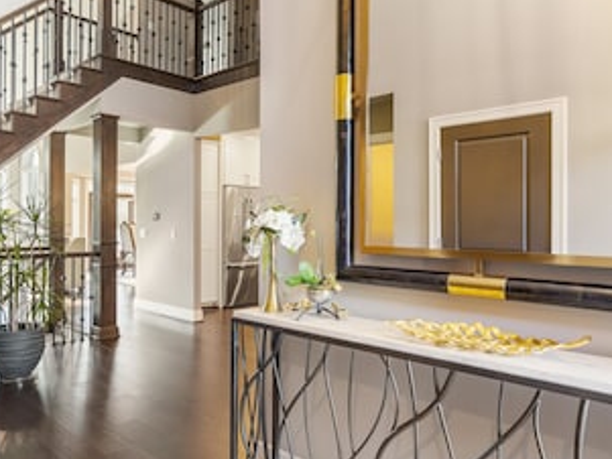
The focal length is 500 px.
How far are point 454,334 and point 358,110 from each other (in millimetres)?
974

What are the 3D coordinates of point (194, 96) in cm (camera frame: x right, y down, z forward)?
(-147, -169, 619)

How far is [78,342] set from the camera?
4964mm

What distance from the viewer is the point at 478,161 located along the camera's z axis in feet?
6.17

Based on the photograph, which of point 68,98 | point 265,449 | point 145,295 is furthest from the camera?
point 145,295

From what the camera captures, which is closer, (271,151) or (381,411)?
(381,411)

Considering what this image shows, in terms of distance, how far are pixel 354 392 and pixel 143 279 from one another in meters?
5.41

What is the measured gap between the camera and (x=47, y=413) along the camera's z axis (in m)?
3.12

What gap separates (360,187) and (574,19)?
0.90 meters

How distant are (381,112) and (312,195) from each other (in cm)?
50

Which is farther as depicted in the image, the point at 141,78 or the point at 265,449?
the point at 141,78

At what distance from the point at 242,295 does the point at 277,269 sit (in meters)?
4.97

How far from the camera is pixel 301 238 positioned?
2.09 meters

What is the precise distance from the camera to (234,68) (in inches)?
232

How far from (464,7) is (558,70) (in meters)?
0.42

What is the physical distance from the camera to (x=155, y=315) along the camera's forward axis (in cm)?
662

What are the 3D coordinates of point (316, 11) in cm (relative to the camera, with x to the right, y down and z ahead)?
(2, -101, 233)

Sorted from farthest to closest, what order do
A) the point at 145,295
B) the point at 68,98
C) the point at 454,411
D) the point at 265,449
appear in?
the point at 145,295
the point at 68,98
the point at 265,449
the point at 454,411

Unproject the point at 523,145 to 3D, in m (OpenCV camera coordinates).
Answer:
(0.69, -0.28, 1.77)

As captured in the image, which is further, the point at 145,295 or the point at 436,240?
the point at 145,295

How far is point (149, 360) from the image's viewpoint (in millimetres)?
4457

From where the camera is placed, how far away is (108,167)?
5.21m

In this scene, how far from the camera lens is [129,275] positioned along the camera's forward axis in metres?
11.7
